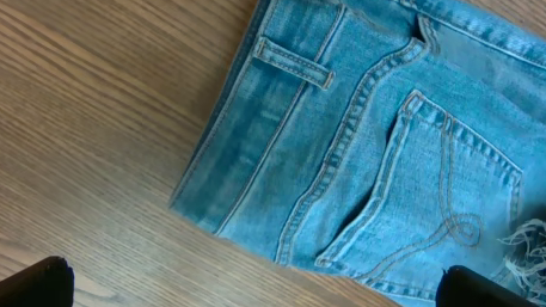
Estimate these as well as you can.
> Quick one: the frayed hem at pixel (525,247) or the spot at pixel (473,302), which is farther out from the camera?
the frayed hem at pixel (525,247)
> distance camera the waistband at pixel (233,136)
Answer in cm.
23.4 centimeters
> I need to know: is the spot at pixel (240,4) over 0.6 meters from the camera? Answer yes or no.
no
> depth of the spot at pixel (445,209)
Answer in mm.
261 millimeters
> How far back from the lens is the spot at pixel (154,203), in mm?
297 millimeters
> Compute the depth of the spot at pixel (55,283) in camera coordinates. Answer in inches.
3.4 inches
